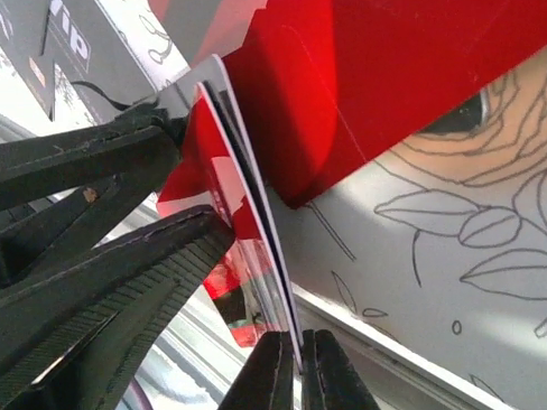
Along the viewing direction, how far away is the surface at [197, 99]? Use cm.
9.3 cm
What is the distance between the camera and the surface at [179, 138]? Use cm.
11.3 cm
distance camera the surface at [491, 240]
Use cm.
6.5 cm
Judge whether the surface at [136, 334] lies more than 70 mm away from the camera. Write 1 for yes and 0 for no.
1
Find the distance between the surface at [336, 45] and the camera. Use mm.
66 mm
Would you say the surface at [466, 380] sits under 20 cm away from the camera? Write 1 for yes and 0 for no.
1
